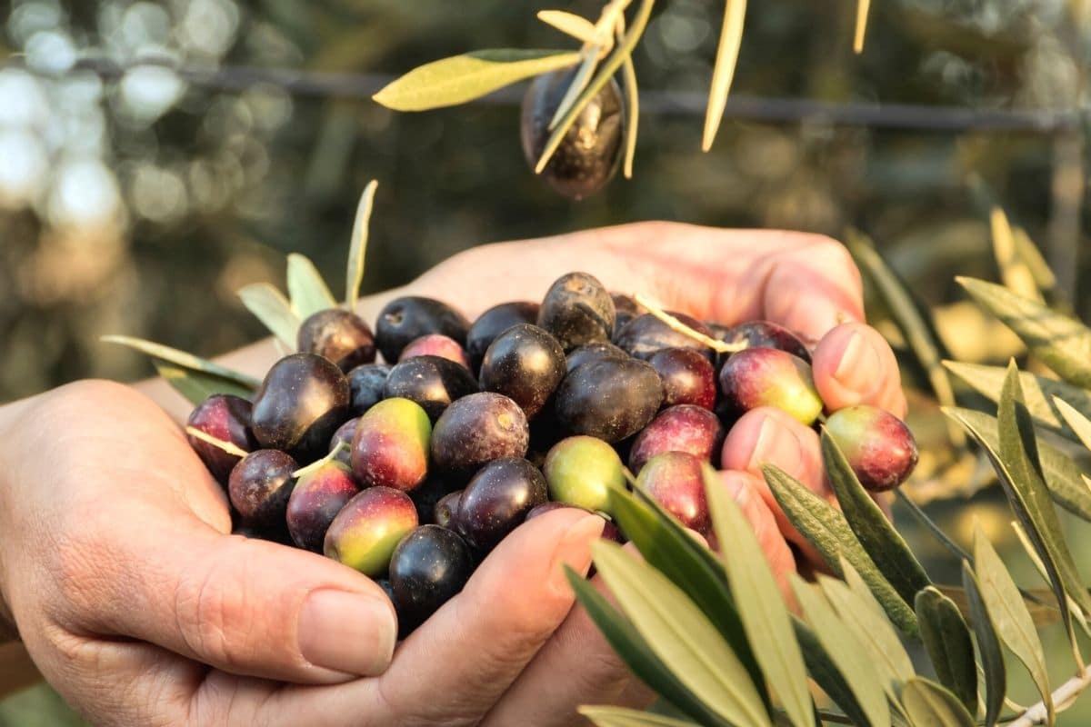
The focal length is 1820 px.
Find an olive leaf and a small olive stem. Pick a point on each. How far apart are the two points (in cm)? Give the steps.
Olive leaf: pixel (468, 76), depth ≈ 27.9 cm
Small olive stem: pixel (686, 328), depth ≈ 33.2 cm
Difference across the image ≈ 5.3 cm
Depth difference = 33.2 − 27.9 = 5.3 cm
Distance = √(difference across the image² + depth difference²) = √(5.3² + 5.3²) = 7.5 cm
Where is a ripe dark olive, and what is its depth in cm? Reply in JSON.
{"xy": [580, 138], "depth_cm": 33.6}
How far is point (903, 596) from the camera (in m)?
0.250
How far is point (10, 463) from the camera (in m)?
0.344
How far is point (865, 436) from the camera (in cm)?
31.5
